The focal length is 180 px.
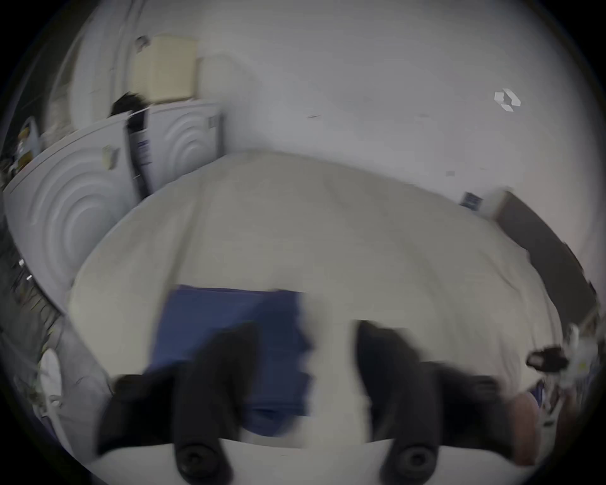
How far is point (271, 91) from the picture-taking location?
84.5 centimetres

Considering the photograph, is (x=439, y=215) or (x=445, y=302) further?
(x=439, y=215)

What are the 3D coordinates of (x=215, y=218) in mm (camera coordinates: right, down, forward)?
(-228, -64, 426)

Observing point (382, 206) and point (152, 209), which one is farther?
point (382, 206)

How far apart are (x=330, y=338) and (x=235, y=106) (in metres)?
1.36

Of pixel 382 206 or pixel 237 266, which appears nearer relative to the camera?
pixel 237 266

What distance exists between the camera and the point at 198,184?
1.837 ft

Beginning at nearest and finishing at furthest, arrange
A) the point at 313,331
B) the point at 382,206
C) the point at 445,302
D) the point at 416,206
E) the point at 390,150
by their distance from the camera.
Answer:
1. the point at 313,331
2. the point at 445,302
3. the point at 382,206
4. the point at 416,206
5. the point at 390,150

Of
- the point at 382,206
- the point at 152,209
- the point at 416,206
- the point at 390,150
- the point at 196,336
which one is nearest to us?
the point at 196,336

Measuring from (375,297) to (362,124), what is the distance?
1020 mm

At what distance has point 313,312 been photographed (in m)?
0.28

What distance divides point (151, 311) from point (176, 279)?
0.08 metres

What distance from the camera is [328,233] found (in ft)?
1.45

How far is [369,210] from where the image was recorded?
0.57m

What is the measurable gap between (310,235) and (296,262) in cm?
9.7

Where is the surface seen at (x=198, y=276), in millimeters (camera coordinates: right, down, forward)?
(-194, 62, 294)

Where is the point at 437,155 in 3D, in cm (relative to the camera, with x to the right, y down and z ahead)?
(88.4, -57.7, 88.0)

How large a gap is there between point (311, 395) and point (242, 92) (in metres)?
1.43

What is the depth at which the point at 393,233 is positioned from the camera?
1.596 feet

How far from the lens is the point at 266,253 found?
1.195 ft

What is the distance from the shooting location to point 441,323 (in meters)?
0.28

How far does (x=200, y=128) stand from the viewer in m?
0.77

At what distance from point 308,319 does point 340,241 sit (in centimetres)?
21.5
